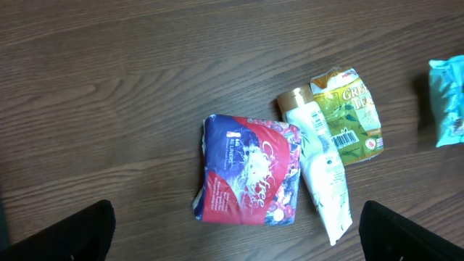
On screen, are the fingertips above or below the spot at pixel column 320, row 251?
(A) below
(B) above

B

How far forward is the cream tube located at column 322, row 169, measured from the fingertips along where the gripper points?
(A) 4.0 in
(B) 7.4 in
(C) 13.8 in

B

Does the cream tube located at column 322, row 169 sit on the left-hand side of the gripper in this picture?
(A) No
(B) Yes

A

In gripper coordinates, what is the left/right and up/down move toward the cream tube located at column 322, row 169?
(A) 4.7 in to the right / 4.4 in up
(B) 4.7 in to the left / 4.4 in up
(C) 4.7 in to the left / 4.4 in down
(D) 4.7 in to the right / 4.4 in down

D

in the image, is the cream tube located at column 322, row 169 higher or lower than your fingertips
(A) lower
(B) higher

B

